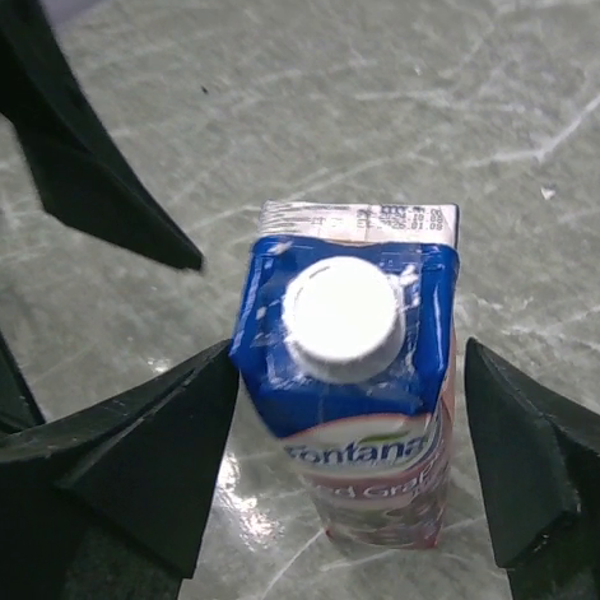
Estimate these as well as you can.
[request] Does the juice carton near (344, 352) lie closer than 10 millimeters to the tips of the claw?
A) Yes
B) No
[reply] B
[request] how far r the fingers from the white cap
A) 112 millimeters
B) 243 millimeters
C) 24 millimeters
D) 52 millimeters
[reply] C
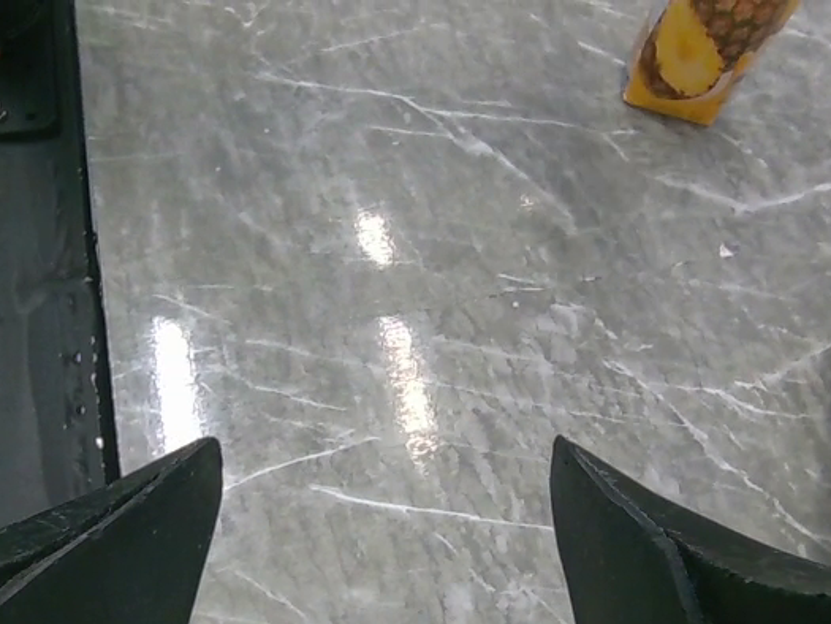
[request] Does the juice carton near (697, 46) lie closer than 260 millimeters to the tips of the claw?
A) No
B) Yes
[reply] A
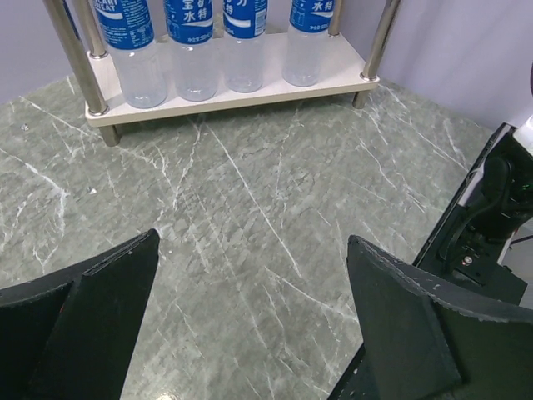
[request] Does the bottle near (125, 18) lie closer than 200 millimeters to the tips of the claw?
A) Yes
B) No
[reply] B
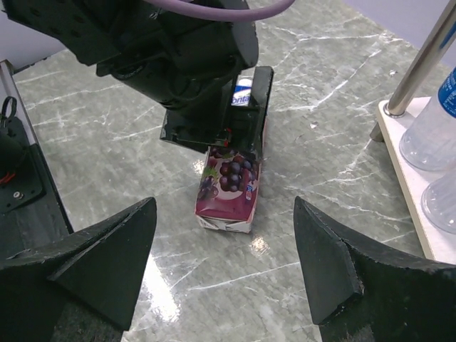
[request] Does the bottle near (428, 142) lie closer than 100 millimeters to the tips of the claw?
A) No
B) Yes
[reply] A
